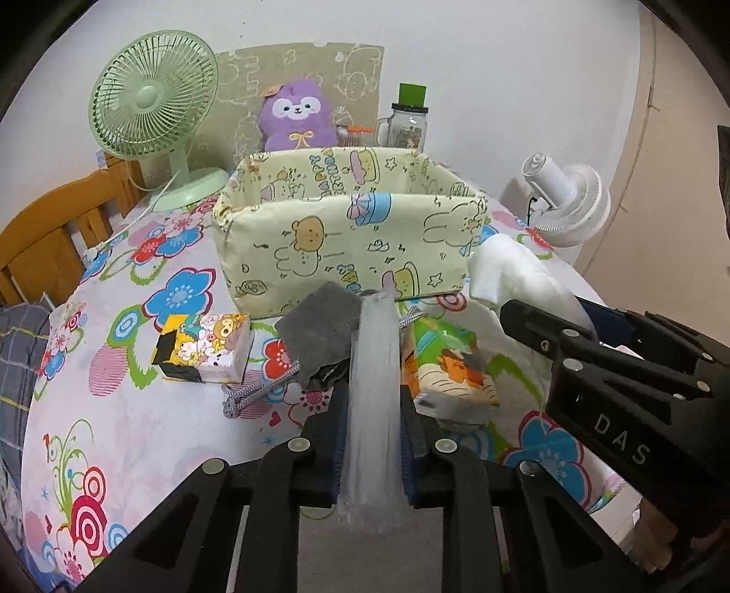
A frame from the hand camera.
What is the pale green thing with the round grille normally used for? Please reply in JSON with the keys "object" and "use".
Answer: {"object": "electric fan", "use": "blowing air to cool people or a room"}
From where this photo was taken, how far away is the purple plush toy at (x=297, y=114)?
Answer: 39.6 cm
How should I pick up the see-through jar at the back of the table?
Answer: Hold it firmly around the body and keep it upright, in case there's something inside.
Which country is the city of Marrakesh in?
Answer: Marrakesh is in Morocco.
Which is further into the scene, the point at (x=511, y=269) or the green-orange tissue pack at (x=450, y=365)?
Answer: The green-orange tissue pack
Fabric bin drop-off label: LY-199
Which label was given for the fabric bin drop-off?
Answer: It's LY-199.
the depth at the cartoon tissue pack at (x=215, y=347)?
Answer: 17.0 cm
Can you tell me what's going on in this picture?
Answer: Black grippers reach over a table with a flowery cloth, where a cartoon-print fabric bin sits among small packs, a grey pouch, fans and a soft toy.
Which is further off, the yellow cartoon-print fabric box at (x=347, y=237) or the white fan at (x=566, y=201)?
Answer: The white fan
